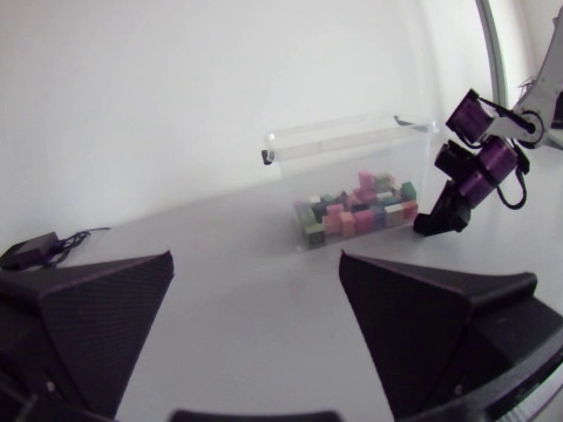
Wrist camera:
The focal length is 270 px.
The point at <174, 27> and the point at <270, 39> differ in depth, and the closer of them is the point at <174, 27>.
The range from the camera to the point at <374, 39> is 732 millimetres.
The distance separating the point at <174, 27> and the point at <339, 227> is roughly 662 millimetres.
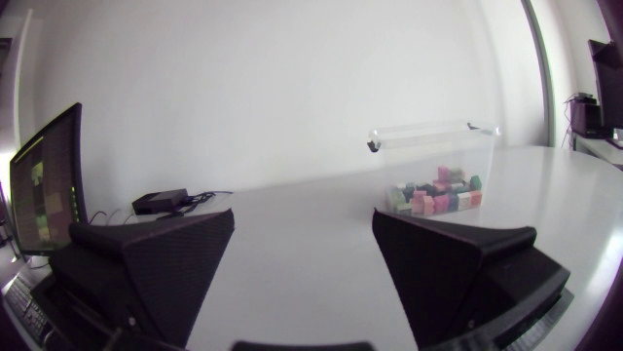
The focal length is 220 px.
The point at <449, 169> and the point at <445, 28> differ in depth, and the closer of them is the point at <449, 169>.
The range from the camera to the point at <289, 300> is 273 millimetres.
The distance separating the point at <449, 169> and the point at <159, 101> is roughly 1006 millimetres.
